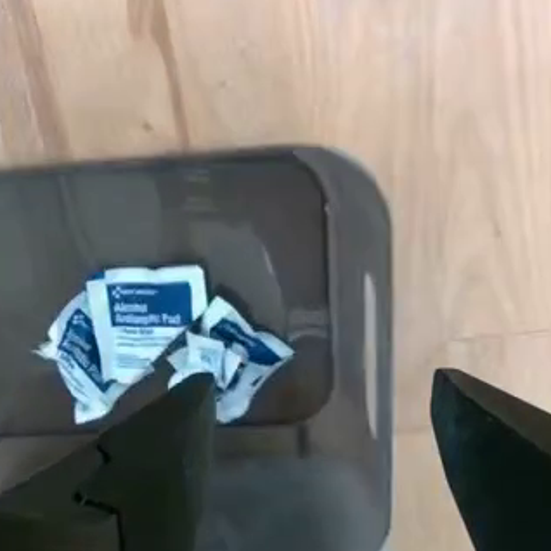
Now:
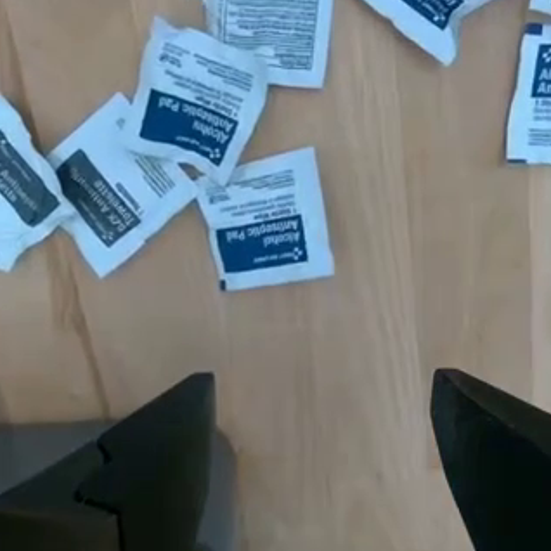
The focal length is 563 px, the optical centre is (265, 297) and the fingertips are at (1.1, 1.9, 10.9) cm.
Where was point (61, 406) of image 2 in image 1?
[133, 139]
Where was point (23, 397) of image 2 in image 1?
[88, 128]
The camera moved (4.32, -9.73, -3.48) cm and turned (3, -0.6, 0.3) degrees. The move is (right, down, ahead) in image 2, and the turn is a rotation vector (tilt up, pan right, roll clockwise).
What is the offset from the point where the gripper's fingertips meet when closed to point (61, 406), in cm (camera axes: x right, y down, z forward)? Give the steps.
Match in image 1: (133, 139)
Lens distortion: small
Corrected for the turn = (133, 139) rotated by (-3, 0.6, -0.3) degrees = (140, 171)
Shift in y = 171 - 406 = -235 px
Pixels from centre = 171 - 297 = -126 px
Depth = (focal length * move down - pixels from centre * move ahead) / shift = (563 * (-9.73) - (-126) * (-3.48)) / (-235) = (-5477.99 - 438.48) / (-235) = -5916.47 / (-235) = 25.2 cm
Right of the camera = (x - centre x) * depth / focal length = (61 - 265) * 25.2 / 563 = -9.1 cm
Down from the camera = (y - centre y) * depth / focal length = (406 - 297) * 25.2 / 563 = 4.9 cm
From the fingertips = (right, down, depth) - fingertips = (-9.1, 4.9, 25.2) - (1.1, 1.9, 10.9) = (-10.2, 3.0, 14.3) cm
Is that point where the fingertips would close? no
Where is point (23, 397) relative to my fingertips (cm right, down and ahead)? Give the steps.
Match in image 1: (88, 128)
Lens distortion: small
Corrected for the turn = (88, 128) rotated by (-3, 0.6, -0.3) degrees = (96, 161)
Shift in y = 161 - 397 = -236 px
Pixels from centre = 161 - 297 = -136 px
Depth = (focal length * move down - pixels from centre * move ahead) / shift = (563 * (-9.73) - (-136) * (-3.48)) / (-236) = (-5477.99 - 473.28) / (-236) = -5951.27 / (-236) = 25.2 cm
Right of the camera = (x - centre x) * depth / focal length = (23 - 265) * 25.2 / 563 = -10.8 cm
Down from the camera = (y - centre y) * depth / focal length = (397 - 297) * 25.2 / 563 = 4.5 cm
From the fingertips = (right, down, depth) - fingertips = (-10.8, 4.5, 25.2) - (1.1, 1.9, 10.9) = (-11.9, 2.6, 14.3) cm
Is that point where the fingertips would close? no
